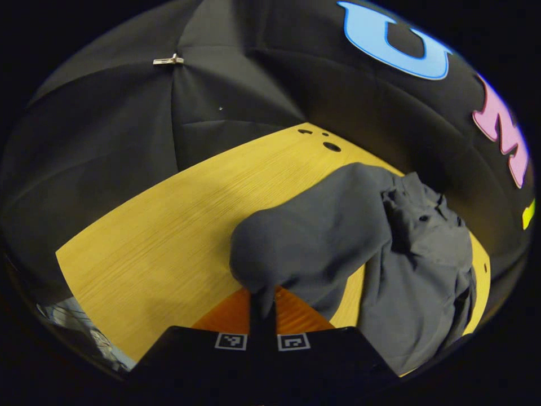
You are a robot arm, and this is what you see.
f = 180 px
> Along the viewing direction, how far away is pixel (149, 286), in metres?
approx. 0.130 metres
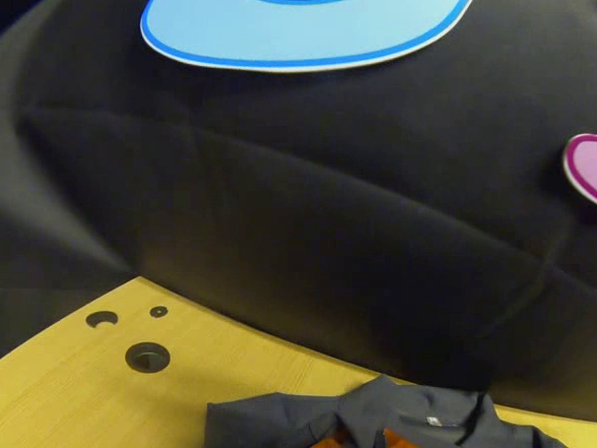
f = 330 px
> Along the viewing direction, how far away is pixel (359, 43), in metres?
approx. 0.199 metres
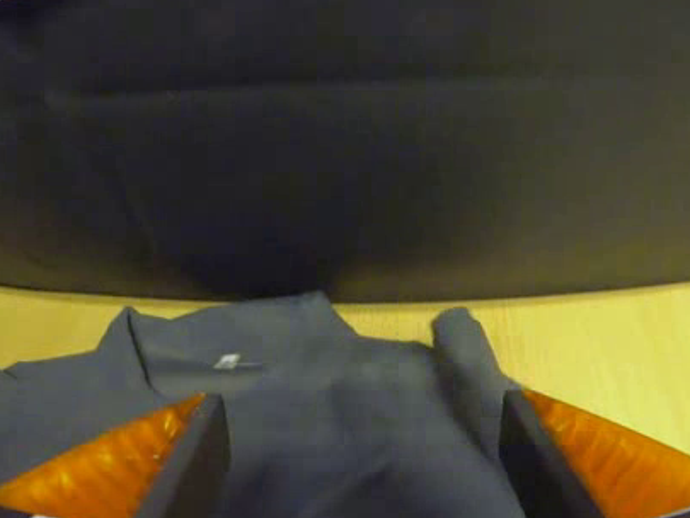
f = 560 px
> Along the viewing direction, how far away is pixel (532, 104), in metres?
approx. 0.233 metres
